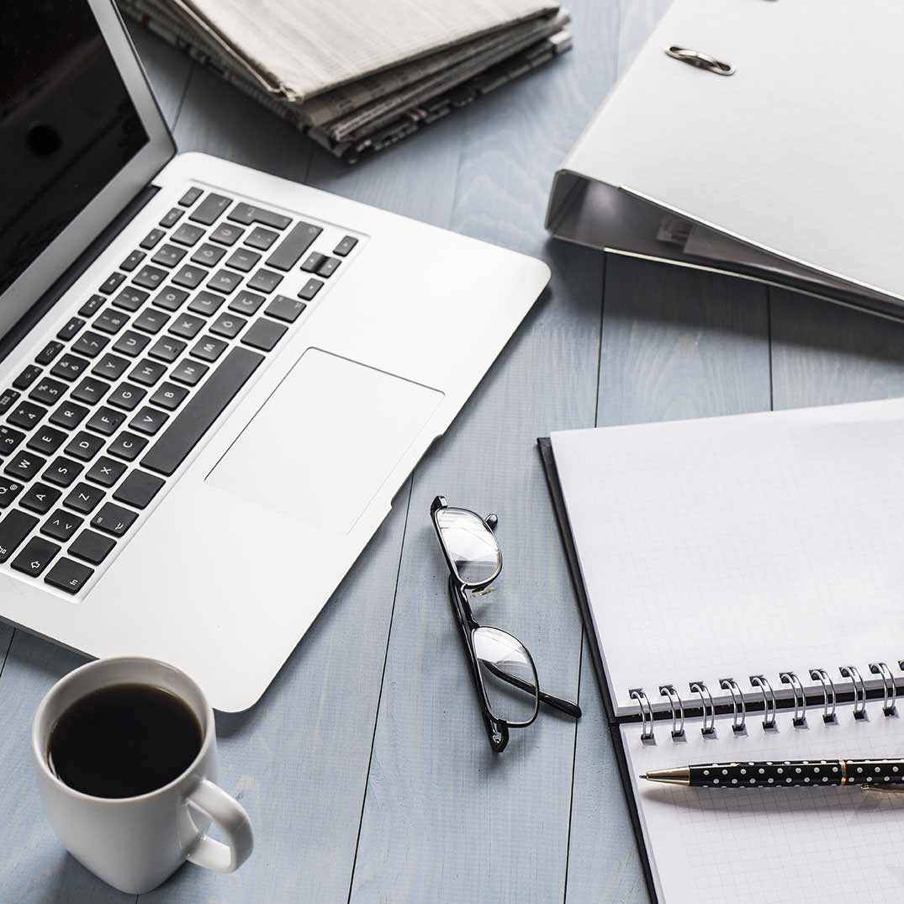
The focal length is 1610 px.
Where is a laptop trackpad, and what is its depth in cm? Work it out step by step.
Position in the image: (325, 441)
Opposite edges: (230, 493), (424, 386)
Apparent size = √((424 − 230)² + (493 − 386)²) = 222 px
Real size ≈ 11.8 cm
Depth = focal length × real size ÷ apparent size = 1610 × 11.8 ÷ 222 = 85.6 cm
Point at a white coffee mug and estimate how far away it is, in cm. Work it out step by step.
Position in the image: (144, 817)
Opposite edges: (71, 673), (182, 863)
Apparent size = √((182 − 71)² + (863 − 673)²) = 220 px
Real size ≈ 9.4 cm
Depth = focal length × real size ÷ apparent size = 1610 × 9.4 ÷ 220 = 68.8 cm
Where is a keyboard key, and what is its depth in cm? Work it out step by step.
Position in the image: (201, 411)
Opposite edges: (152, 470), (251, 351)
Apparent size = √((251 − 152)² + (470 − 351)²) = 155 px
Real size ≈ 8.4 cm
Depth = focal length × real size ÷ apparent size = 1610 × 8.4 ÷ 155 = 87.3 cm
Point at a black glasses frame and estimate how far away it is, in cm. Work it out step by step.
Position in the image: (473, 625)
Opposite edges: (437, 496), (520, 726)
Apparent size = √((520 − 437)² + (726 − 496)²) = 245 px
Real size ≈ 11.9 cm
Depth = focal length × real size ÷ apparent size = 1610 × 11.9 ÷ 245 = 78.2 cm
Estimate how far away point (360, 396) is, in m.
0.885
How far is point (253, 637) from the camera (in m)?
0.789
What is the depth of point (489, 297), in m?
0.938
